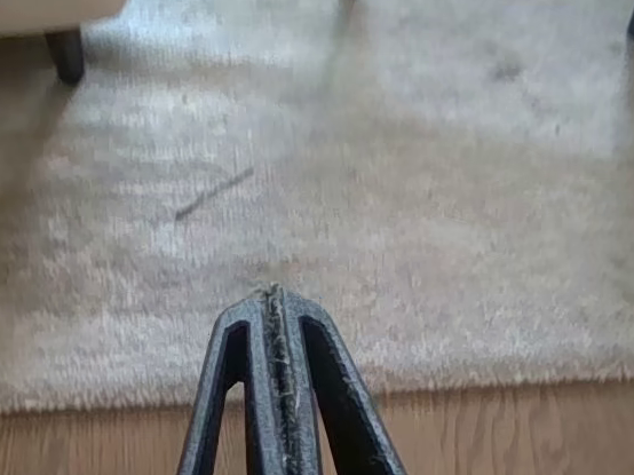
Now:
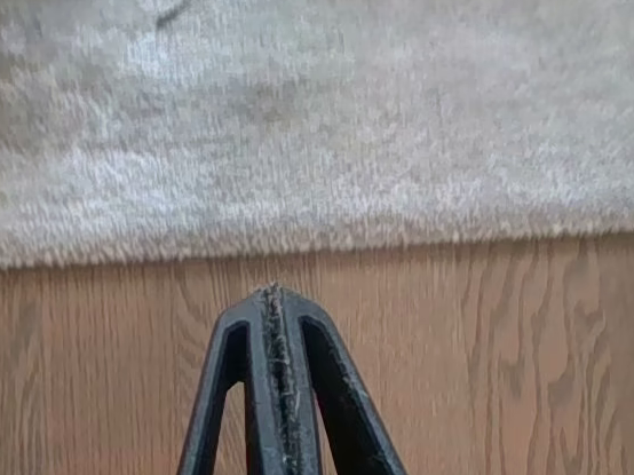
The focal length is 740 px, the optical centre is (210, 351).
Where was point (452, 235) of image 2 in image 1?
[428, 383]
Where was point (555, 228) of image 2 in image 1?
[517, 377]
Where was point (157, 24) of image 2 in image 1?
[175, 217]
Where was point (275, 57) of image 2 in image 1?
[272, 242]
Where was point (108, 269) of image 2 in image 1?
[128, 412]
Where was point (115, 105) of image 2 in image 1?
[139, 279]
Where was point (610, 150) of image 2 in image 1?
[557, 313]
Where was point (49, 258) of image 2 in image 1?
[78, 402]
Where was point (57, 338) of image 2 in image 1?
[81, 471]
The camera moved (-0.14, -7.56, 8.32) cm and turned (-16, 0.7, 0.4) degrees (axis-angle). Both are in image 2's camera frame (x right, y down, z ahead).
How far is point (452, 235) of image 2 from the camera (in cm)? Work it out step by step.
In image 1: (428, 383)
Lens distortion: small
With the camera's turn undone = (428, 383) rotated by (16, -0.7, -0.4) degrees = (424, 172)
Disparity in y = 172 − 235 = -63 px
Pixels from centre = 172 − 351 = -179 px
Depth = (focal length × move down − pixels from centre × move ahead) ÷ disparity = (740 × (-7.56) − (-179) × 8.32) ÷ (-63) = (-5594.4 − (-1489.28)) ÷ (-63) = -4105.12 ÷ (-63) = 65.2 cm
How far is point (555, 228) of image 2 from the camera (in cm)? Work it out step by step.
In image 1: (517, 377)
Lens distortion: small
With the camera's turn undone = (517, 377) rotated by (16, -0.7, -0.4) degrees = (515, 165)
Disparity in y = 165 − 228 = -63 px
Pixels from centre = 165 − 351 = -186 px
Depth = (focal length × move down − pixels from centre × move ahead) ÷ disparity = (740 × (-7.56) − (-186) × 8.32) ÷ (-63) = (-5594.4 − (-1547.52)) ÷ (-63) = -4046.88 ÷ (-63) = 64.2 cm
